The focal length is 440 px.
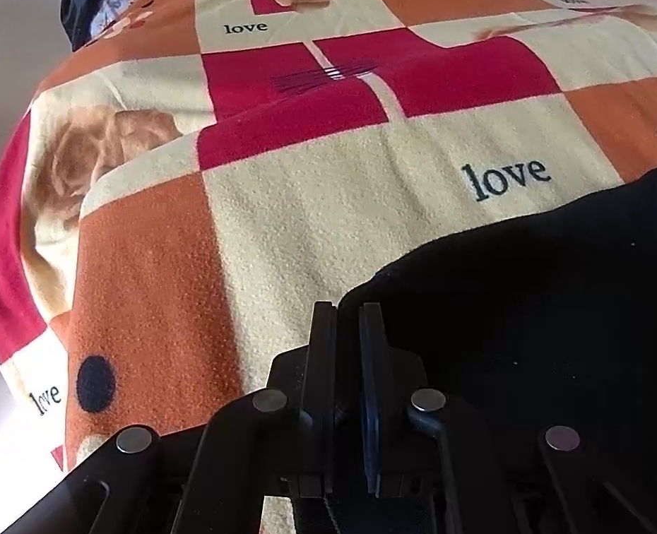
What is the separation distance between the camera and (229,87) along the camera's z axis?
0.428 metres

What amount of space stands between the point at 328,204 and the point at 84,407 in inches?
7.29

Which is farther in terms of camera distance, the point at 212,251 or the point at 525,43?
the point at 525,43

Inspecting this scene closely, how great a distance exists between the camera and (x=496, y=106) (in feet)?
0.867

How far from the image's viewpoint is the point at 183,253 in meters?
0.249

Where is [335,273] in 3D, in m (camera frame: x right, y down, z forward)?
(0.004, 0.003, 0.236)

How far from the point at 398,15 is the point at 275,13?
0.562ft

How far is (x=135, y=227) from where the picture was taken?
0.260m

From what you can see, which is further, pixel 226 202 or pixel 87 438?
pixel 226 202

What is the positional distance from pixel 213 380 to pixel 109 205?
147 mm

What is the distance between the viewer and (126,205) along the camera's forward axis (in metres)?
0.268

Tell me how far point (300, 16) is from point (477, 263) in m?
0.500

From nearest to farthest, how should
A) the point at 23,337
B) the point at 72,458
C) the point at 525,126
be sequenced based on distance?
the point at 72,458 → the point at 525,126 → the point at 23,337

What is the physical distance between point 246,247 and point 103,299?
97 millimetres

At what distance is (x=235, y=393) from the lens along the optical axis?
0.209 m

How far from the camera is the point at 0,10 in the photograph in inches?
32.97

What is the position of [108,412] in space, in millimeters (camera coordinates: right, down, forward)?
(-119, 82, 206)

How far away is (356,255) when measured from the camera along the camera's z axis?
238 millimetres

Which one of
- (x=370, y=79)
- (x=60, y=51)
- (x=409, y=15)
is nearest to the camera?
(x=370, y=79)

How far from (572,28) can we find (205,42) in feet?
1.405

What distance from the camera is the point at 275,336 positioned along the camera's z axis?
0.734 ft

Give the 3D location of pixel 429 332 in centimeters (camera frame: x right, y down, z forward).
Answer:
(3.6, 2.4, 15.4)

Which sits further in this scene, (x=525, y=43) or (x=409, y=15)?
(x=409, y=15)
